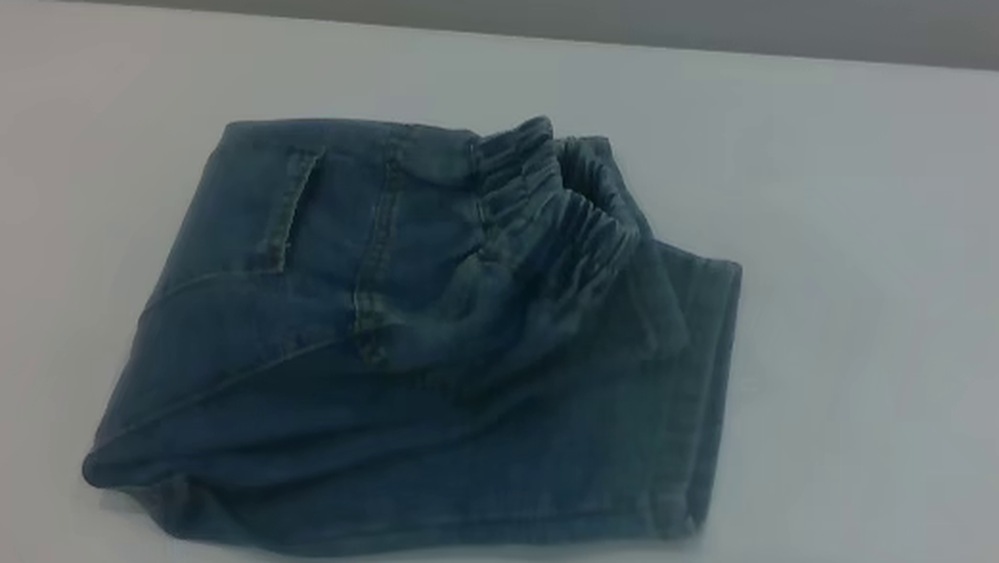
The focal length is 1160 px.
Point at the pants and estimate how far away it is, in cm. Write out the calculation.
Position in the image: (425, 374)
Edge pixels: (134, 337), (733, 337)
Size in pixels = 733 - 134 = 599 px
Real size ~ 28.6 cm
Depth = focal length * real size / size in pixels = 1160 * 28.6 / 599 = 55.4 cm
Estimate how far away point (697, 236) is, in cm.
64.3
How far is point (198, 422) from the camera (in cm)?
51.4
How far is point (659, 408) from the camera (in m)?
0.55
